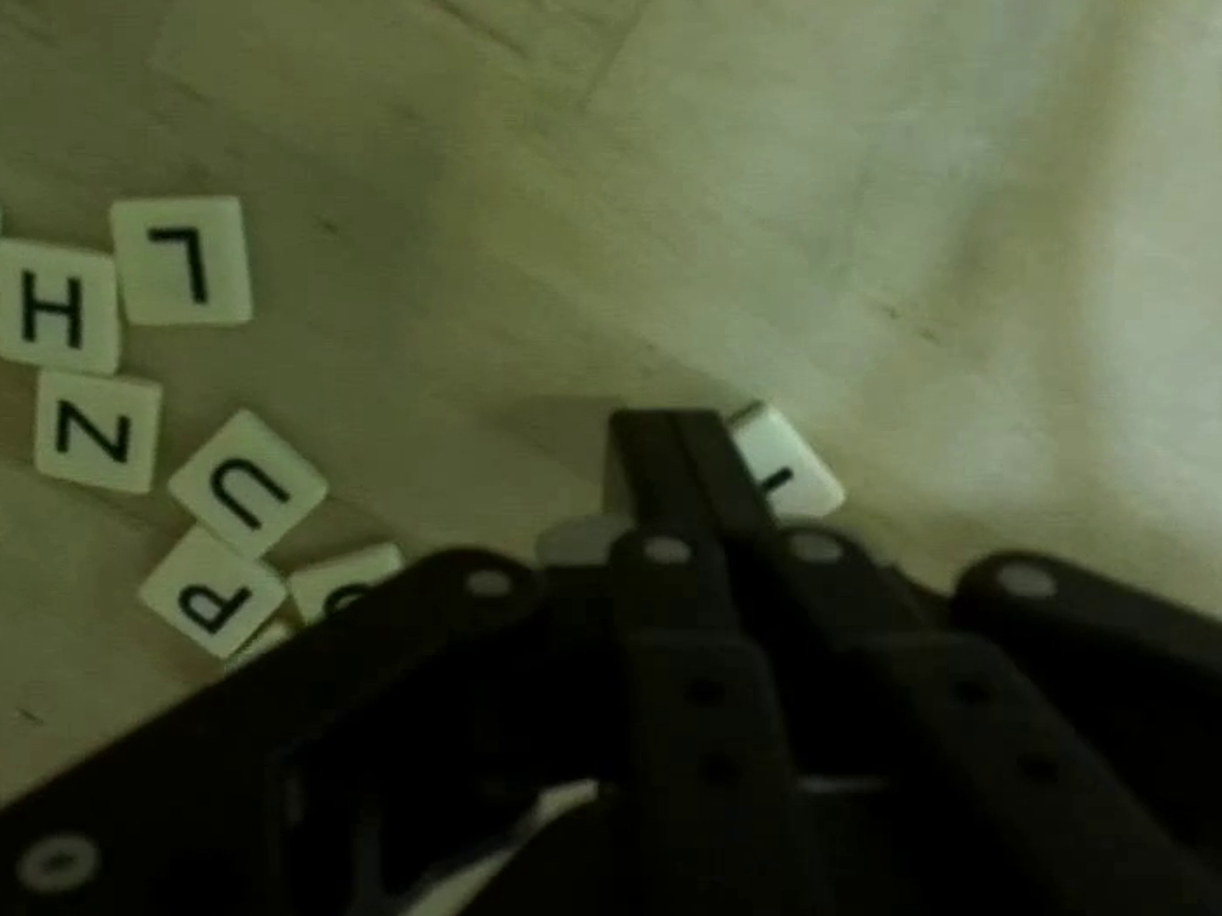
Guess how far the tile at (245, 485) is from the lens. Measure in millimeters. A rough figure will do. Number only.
197

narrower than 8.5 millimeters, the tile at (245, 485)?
No

